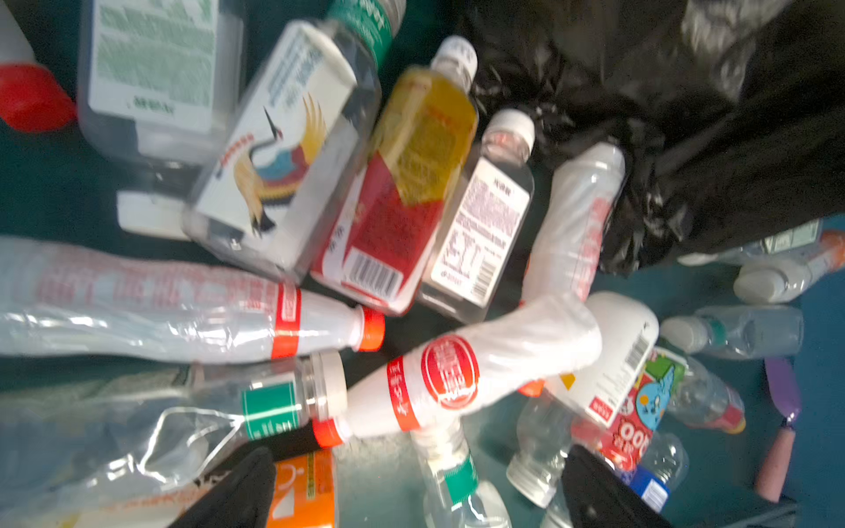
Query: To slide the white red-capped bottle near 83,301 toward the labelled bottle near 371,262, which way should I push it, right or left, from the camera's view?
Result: right
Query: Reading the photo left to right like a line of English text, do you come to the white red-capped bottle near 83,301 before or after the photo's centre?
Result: before
